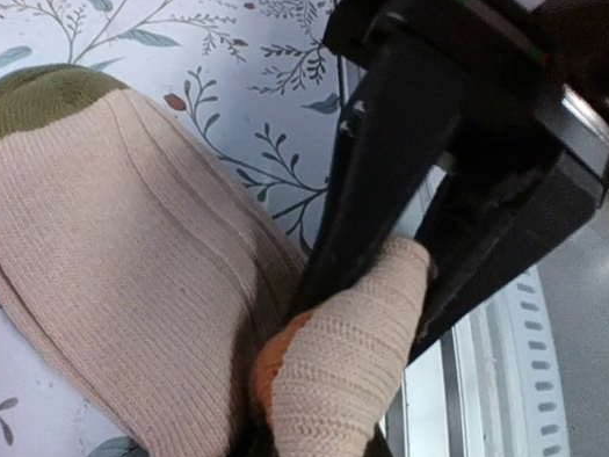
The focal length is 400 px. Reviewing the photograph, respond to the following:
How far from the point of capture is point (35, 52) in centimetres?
12.9

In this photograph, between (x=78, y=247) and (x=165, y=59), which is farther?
(x=165, y=59)

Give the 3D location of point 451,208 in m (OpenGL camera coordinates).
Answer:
(0.043, 0.006, -0.110)

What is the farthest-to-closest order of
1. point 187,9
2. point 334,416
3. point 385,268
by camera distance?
point 187,9 → point 385,268 → point 334,416

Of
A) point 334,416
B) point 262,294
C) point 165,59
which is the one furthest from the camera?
point 165,59

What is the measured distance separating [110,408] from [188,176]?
75 mm

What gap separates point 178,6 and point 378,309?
0.187 metres

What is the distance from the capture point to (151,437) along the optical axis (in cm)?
8.4

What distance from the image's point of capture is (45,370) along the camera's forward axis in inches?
3.35

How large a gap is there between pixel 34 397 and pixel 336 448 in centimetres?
7.8

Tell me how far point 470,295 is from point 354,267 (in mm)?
33

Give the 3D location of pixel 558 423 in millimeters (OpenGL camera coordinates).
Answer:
(126, -97, -152)

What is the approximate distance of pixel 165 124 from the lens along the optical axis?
131mm

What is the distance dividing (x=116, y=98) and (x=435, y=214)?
0.114 meters

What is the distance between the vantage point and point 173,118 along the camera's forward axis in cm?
13.4

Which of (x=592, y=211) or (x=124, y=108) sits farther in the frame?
(x=124, y=108)

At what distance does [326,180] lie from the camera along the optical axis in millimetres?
164

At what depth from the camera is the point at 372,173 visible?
84 millimetres

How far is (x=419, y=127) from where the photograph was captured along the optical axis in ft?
0.261

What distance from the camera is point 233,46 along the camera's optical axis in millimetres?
182

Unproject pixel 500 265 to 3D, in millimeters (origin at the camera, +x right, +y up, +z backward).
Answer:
(49, -9, -91)

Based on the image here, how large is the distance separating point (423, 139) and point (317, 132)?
3.94 inches

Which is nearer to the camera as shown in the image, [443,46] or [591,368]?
[443,46]
